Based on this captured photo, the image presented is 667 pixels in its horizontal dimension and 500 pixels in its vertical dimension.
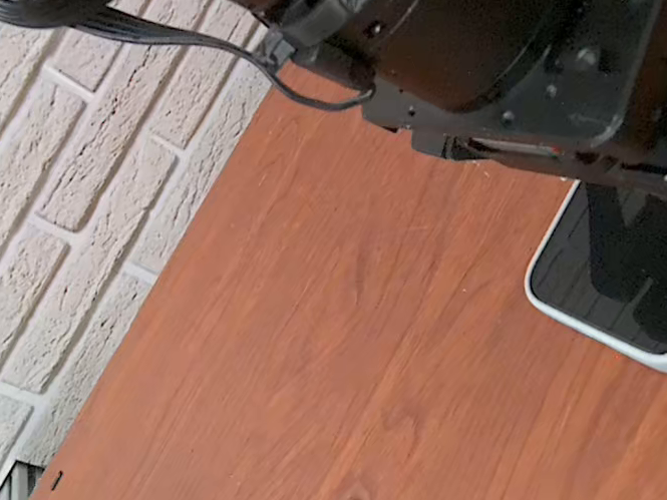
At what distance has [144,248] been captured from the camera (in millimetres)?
655

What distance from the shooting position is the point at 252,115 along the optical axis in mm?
660

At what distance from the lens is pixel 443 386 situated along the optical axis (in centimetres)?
26.8

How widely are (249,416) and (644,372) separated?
0.231 m

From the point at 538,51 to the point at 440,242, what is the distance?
0.168 meters

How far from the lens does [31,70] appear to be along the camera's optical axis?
0.576 meters

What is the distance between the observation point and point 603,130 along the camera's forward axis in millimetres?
133

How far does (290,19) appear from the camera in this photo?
0.132m

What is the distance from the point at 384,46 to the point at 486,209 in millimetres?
170

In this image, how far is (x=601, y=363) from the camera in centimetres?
21.5

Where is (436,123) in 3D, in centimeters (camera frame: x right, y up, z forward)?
(2.7, 3.0, 17.1)

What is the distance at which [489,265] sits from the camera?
27.9 centimetres

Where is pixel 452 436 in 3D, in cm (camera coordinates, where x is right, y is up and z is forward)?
(4.6, -6.6, 25.2)

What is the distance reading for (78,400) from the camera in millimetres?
672

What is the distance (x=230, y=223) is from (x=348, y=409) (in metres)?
0.251

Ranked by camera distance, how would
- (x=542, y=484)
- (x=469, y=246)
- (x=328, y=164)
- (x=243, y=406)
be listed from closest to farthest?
(x=542, y=484)
(x=469, y=246)
(x=243, y=406)
(x=328, y=164)

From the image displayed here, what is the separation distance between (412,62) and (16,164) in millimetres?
531

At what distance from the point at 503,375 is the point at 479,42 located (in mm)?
138

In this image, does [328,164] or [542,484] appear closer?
[542,484]

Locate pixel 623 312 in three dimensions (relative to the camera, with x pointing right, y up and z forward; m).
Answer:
(0.093, -0.018, 0.211)

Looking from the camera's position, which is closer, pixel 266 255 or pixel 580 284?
pixel 580 284

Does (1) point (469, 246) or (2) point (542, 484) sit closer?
(2) point (542, 484)

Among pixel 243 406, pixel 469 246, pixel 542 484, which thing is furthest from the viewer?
pixel 243 406
